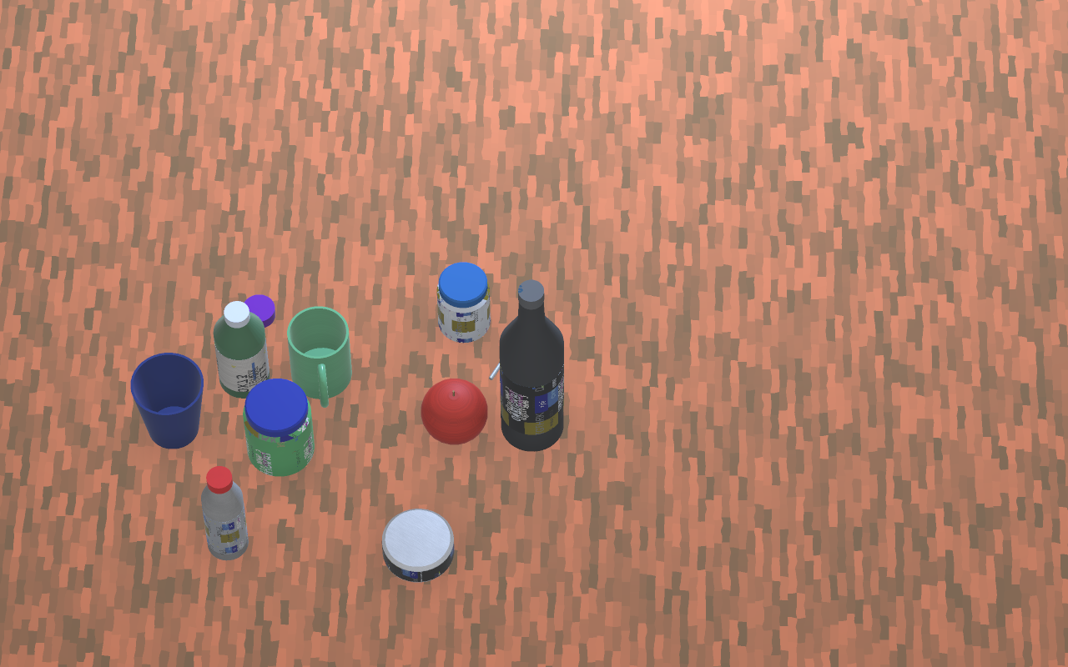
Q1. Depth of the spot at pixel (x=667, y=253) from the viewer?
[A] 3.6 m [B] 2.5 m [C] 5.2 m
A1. C

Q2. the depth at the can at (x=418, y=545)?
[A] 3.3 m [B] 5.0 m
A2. B

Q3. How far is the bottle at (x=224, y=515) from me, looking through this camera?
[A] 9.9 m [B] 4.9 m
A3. B

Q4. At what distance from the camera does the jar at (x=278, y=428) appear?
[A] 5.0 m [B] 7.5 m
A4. A

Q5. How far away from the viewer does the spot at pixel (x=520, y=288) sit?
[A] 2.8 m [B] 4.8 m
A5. B

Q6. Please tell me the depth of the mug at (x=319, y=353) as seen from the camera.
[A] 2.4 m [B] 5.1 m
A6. B

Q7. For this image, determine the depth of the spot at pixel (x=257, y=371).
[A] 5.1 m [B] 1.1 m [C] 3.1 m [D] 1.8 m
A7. A

